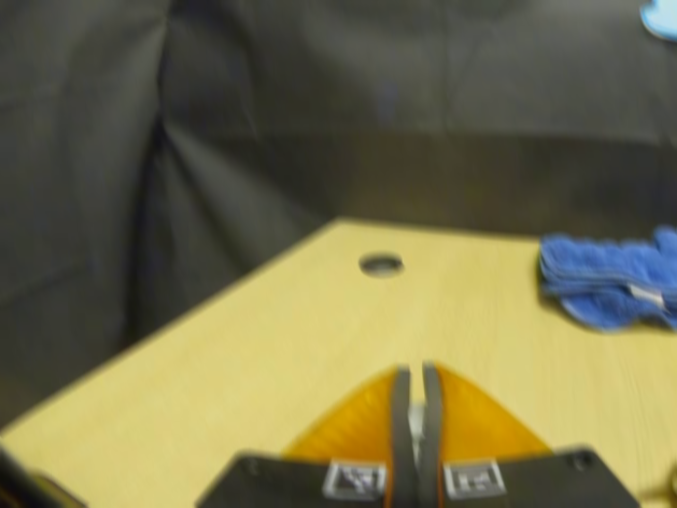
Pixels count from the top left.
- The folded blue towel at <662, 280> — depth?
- ~26.0 centimeters
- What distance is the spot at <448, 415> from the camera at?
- ~9.7 centimeters
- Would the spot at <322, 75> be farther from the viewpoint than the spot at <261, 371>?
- yes
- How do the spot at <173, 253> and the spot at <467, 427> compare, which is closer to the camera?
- the spot at <467, 427>
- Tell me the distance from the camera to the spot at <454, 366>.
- ~27.4 centimeters
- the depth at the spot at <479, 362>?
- ~27.3 centimeters
